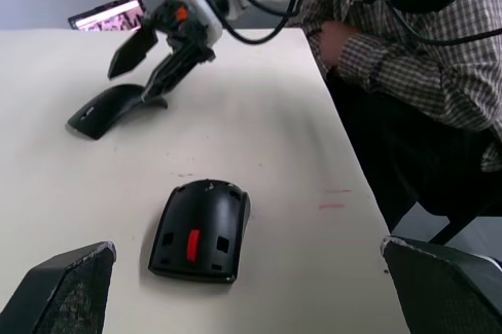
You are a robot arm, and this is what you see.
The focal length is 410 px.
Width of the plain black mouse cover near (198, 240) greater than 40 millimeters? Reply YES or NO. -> YES
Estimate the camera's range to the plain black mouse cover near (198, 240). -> about 25.5 centimeters
